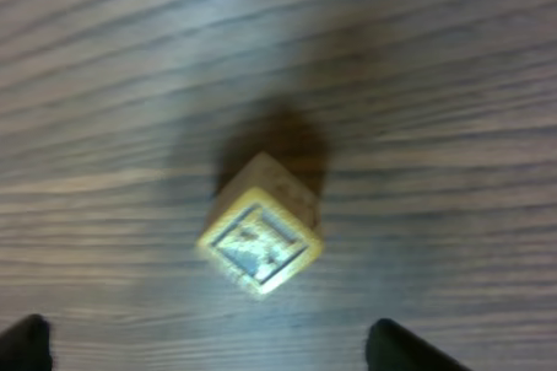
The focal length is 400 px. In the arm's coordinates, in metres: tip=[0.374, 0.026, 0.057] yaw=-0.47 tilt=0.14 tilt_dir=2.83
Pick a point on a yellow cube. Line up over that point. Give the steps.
Yellow cube: at (260, 241)
Going straight down, the gripper lands at: (235, 252)
Offset right in the image ≈ 0.008 m
Offset up in the image ≈ 0.005 m
Image right, in the arm's axes = (cos(yaw), sin(yaw)) = (cos(-0.47), sin(-0.47)) = (0.892, -0.453)
Image up, in the arm's axes = (-sin(yaw), cos(yaw)) = (0.453, 0.892)
Move = offset right × image right + offset up × image up = 0.008 × (0.892, -0.453) + 0.005 × (0.453, 0.892) = (0.009, 0.001) m
Goal = tip + move = (0.374, 0.026) + (0.009, 0.001) = (0.383, 0.027) m
Length of the move = √(0.009² + 0.001²) = 0.009 m
Lined up before moving (within 0.02 m)? 0.009 < 0.02, so yes
